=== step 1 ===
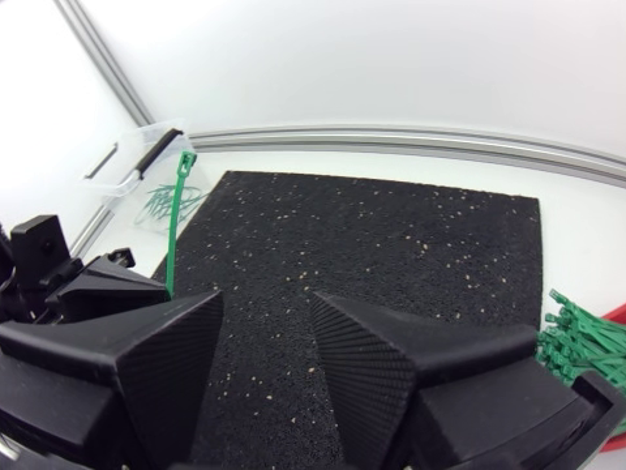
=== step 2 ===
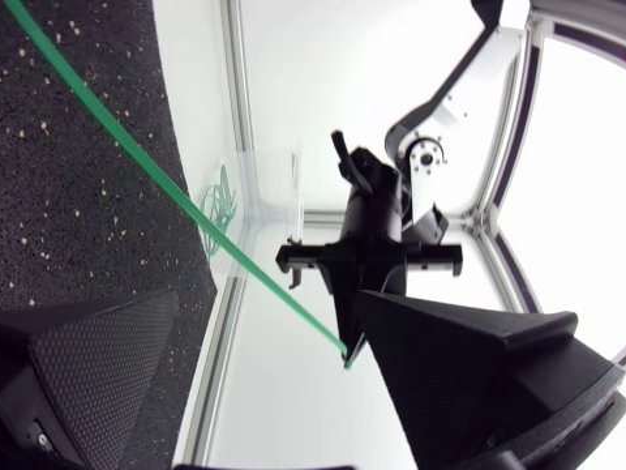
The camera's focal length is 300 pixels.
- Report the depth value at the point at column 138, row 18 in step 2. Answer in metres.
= 0.210
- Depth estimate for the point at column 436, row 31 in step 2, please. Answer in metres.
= 0.555
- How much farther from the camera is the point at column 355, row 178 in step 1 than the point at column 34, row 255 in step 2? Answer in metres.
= 0.355
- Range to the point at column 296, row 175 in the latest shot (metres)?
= 0.500
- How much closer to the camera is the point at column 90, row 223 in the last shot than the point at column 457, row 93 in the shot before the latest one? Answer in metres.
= 0.217
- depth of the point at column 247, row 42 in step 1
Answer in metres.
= 0.472
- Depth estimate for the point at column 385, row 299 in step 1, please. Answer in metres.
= 0.348
